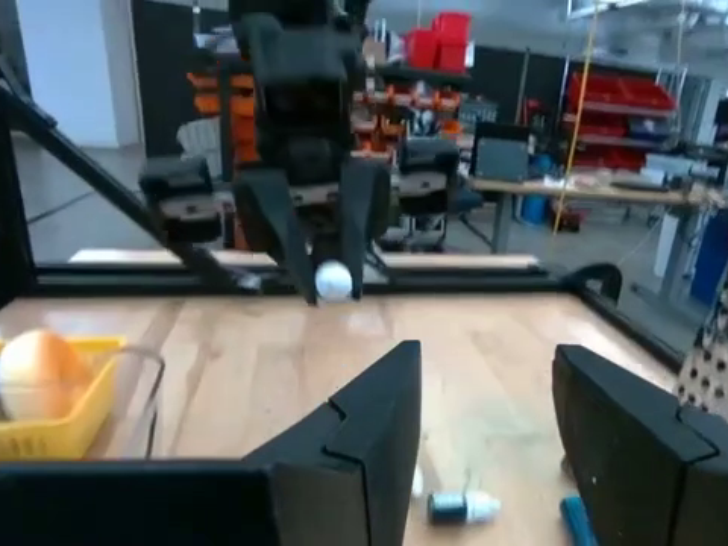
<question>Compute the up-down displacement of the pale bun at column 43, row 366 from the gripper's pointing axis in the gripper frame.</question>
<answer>Down 11.4 centimetres</answer>
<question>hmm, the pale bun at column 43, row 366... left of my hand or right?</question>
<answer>Left</answer>
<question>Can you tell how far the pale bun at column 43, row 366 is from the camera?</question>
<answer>About 32.0 centimetres</answer>
